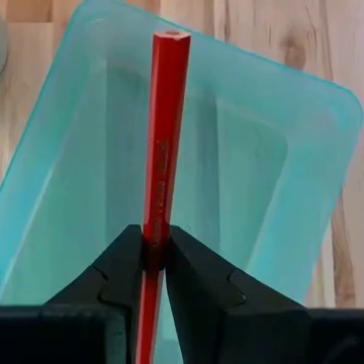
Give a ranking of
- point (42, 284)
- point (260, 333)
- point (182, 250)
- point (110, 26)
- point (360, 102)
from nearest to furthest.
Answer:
1. point (260, 333)
2. point (182, 250)
3. point (42, 284)
4. point (110, 26)
5. point (360, 102)

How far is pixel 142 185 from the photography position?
0.826 feet

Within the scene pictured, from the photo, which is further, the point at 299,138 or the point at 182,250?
the point at 299,138

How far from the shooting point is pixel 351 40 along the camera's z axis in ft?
0.959

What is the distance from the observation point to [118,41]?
25.7cm

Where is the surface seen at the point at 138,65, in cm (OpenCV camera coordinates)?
(-3.5, -9.2, 25.8)

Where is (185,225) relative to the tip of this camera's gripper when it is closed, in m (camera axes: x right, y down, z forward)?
(0.010, 0.014, 0.146)

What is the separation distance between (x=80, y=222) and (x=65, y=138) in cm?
6.6

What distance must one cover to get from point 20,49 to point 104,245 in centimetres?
16.9

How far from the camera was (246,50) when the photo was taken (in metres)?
0.275

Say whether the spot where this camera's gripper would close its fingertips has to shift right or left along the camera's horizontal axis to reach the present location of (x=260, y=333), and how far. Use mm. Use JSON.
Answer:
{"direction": "right", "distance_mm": 19}

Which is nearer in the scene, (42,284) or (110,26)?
(42,284)

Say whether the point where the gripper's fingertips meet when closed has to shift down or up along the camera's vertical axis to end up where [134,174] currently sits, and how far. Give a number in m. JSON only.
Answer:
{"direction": "up", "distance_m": 0.026}

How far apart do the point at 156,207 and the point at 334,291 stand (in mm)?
234

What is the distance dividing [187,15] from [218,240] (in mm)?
183

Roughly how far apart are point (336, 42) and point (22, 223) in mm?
290

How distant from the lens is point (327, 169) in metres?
0.279

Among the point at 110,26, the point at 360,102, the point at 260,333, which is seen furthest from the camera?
the point at 360,102

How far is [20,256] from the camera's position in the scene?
9.08 inches

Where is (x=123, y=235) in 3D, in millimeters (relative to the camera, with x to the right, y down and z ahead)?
(-17, 16, 95)

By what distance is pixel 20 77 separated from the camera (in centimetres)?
24.2

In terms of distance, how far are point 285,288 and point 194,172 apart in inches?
4.46

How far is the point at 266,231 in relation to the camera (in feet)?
0.875

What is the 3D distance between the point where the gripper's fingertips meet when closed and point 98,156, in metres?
0.154

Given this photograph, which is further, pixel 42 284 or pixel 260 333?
pixel 42 284

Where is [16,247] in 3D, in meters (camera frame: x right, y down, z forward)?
(-0.125, 0.050, 0.230)

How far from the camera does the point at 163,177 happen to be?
85 mm
